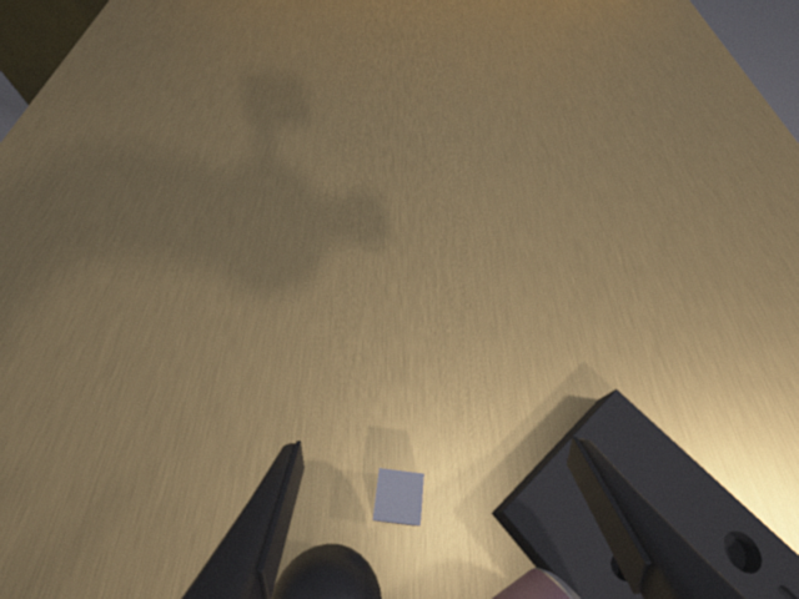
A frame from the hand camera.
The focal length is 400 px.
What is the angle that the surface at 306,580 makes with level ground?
35°
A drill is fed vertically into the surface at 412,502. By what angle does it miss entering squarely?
0°
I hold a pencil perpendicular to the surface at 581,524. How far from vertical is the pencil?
0°
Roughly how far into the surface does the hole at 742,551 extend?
1.1 centimetres
